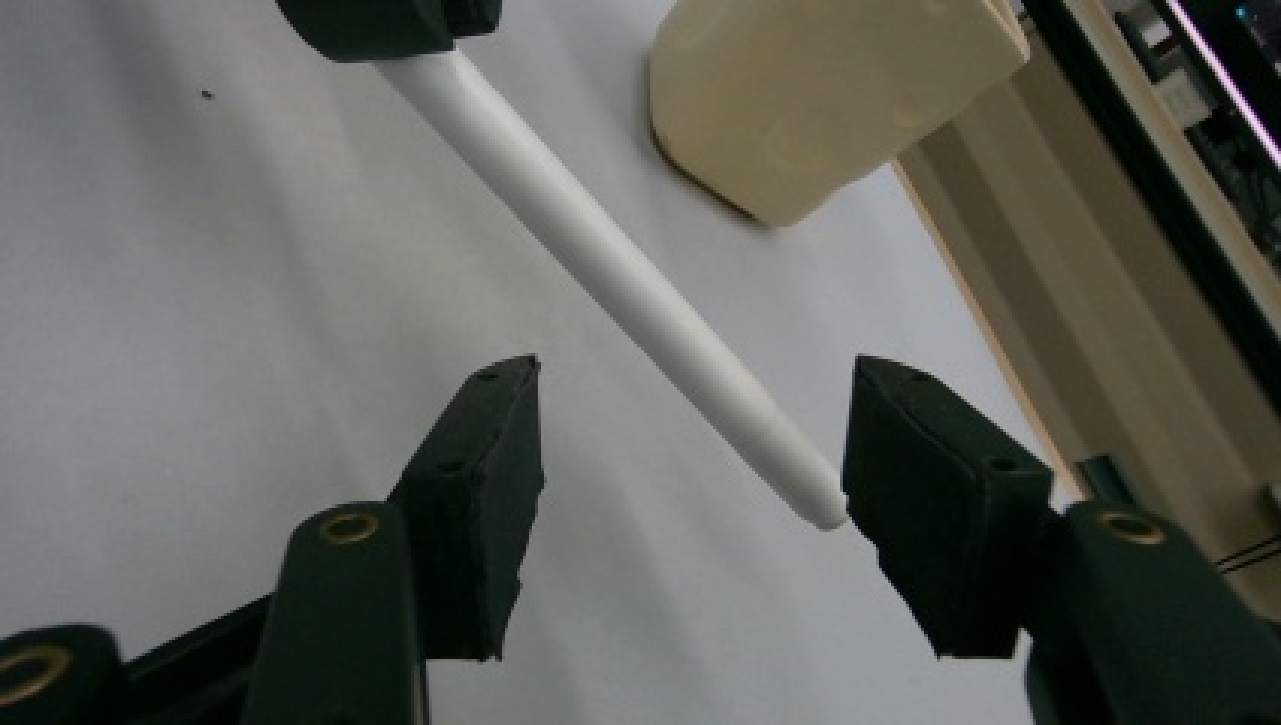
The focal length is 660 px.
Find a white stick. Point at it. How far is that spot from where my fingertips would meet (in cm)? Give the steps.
Where the fingertips would meet: pixel (691, 400), depth ≈ 11.2 cm
White stick: pixel (439, 83), depth ≈ 10.5 cm
Ahead = object depth − fingertip depth = 10.5 − 11.2 = -0.7 cm
Right of the fingertips ≈ -4.1 cm
Down from the fingertips ≈ -5.1 cm
Distance = √(ahead² + right² + down²) = √((-0.7)² + (-4.1)² + (-5.1)²) = 6.6 cm
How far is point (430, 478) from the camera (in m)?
0.067
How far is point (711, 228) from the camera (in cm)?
25.4
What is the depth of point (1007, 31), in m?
0.196
